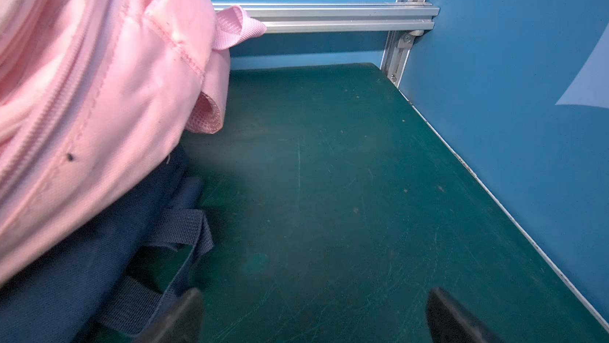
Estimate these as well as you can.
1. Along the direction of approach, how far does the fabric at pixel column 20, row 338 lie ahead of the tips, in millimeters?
roughly 7 millimeters
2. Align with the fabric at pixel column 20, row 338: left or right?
left
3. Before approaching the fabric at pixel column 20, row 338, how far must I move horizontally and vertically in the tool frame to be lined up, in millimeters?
137 millimeters to the left, 29 millimeters down
